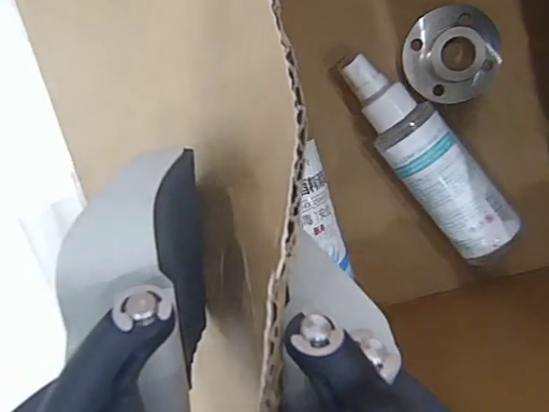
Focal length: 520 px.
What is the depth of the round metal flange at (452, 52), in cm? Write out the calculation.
Actual size ≈ 5.0 cm
Edges: (452, 4), (452, 103)
Size in pixels = 103 - 4 = 99 px
Depth = focal length × actual size / size in pixels = 520 × 5.0 / 99 = 26.3 cm
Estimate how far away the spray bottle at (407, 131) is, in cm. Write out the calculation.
Actual size ≈ 12.7 cm
Edges: (350, 58), (500, 250)
Size in pixels = √((500 - 350)² + (250 - 58)²) = 244 px
Depth = focal length × actual size / size in pixels = 520 × 12.7 / 244 = 27.1 cm
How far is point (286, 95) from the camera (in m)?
0.091
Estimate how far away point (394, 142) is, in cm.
26.1
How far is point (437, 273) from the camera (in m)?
0.303
